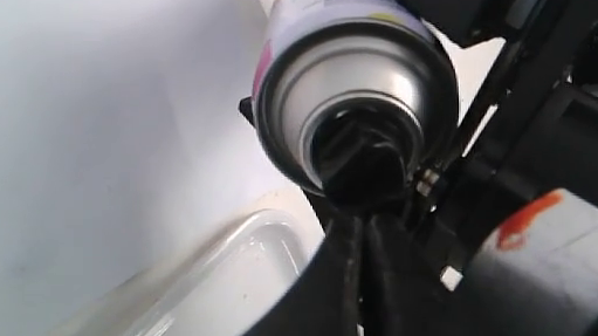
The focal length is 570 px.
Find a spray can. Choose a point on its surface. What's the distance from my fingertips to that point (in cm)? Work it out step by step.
Where the fingertips would meet: at (370, 281), depth: about 12.0 cm
Spray can: at (355, 88), depth: about 13.4 cm
Ahead = object depth - fingertip depth = 13.4 - 12.0 = 1.4 cm
Right of the fingertips: about -0.3 cm
Down from the fingertips: about -4.1 cm
Total distance = sqrt(ahead^2 + right^2 + down^2) = sqrt(1.4^2 + (-0.3)^2 + (-4.1)^2) = 4.3 cm
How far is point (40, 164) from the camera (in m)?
0.20
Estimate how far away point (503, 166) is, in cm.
14.0
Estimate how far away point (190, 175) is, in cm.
24.9
